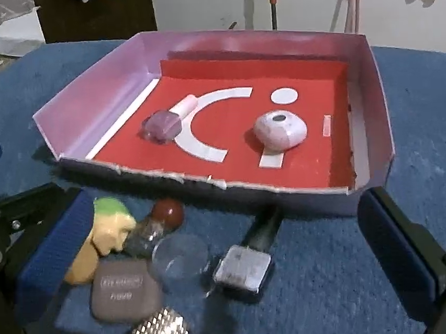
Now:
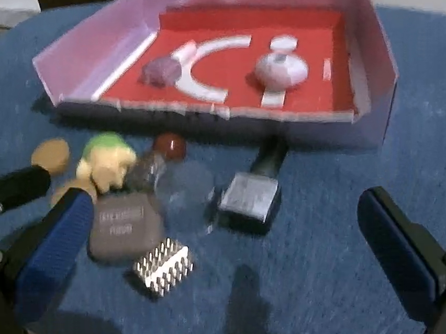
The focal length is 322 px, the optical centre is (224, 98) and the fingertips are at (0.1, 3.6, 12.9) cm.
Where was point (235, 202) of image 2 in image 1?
[229, 275]
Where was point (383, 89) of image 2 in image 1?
[381, 160]
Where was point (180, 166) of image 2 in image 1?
[178, 237]
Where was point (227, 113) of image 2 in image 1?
[224, 184]
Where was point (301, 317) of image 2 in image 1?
out of view
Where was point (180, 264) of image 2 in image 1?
[176, 332]
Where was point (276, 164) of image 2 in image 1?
[271, 232]
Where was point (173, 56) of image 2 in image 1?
[173, 109]
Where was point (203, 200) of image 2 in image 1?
[199, 270]
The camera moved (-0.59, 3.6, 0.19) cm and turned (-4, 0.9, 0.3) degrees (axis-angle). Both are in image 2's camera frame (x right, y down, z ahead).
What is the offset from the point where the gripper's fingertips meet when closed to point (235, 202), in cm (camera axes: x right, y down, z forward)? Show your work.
Same point in image 1: (229, 275)
Lens distortion: too large to triangulate
Estimated depth ≈ 18.7 cm
Right of the camera ≈ 0.7 cm
Down from the camera ≈ 6.3 cm
Offset = (right, down, depth) - fingertips = (0.7, 6.3, 18.7) - (0.1, 3.6, 12.9) = (0.6, 2.7, 5.8) cm
Would the fingertips close on that exact spot? no
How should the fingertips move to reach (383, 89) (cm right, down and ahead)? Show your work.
Same point in image 1: (381, 160)
Lens distortion: too large to triangulate
Estimated depth ≈ 22.5 cm
Right of the camera ≈ 12.2 cm
Down from the camera ≈ -0.7 cm
Offset = (right, down, depth) - fingertips = (12.2, -0.7, 22.5) - (0.1, 3.6, 12.9) = (12.1, -4.3, 9.6) cm
Would the fingertips close on that exact spot? no
